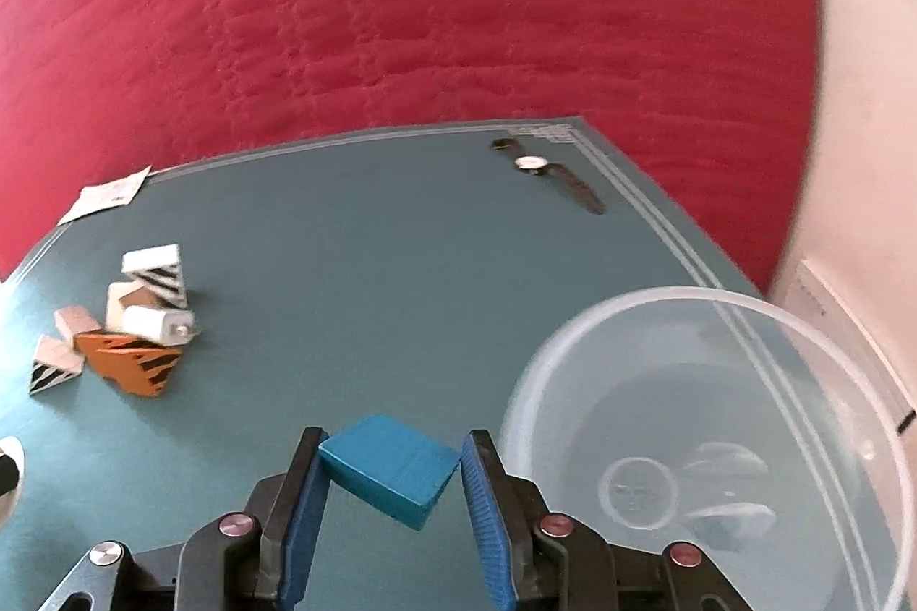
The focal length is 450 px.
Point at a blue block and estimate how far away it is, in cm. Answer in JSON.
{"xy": [382, 461], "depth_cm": 10.9}
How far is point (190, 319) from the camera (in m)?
0.28
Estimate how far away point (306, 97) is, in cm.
54.8
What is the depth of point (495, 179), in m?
0.41
